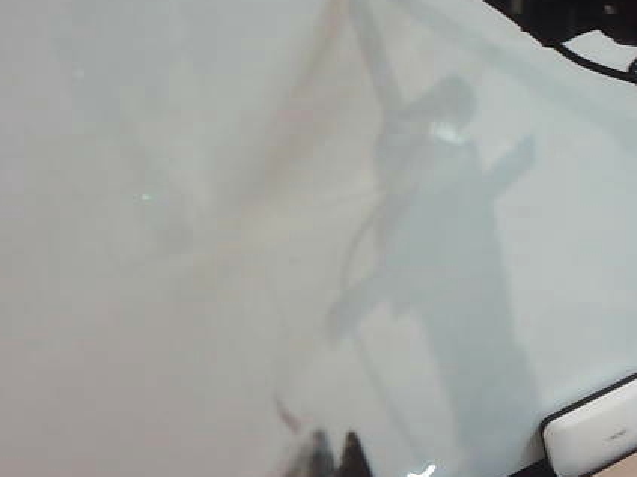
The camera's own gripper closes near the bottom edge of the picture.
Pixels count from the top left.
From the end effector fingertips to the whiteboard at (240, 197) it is 16.5 inches.
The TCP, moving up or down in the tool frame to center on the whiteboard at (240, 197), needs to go 6.7 inches down.
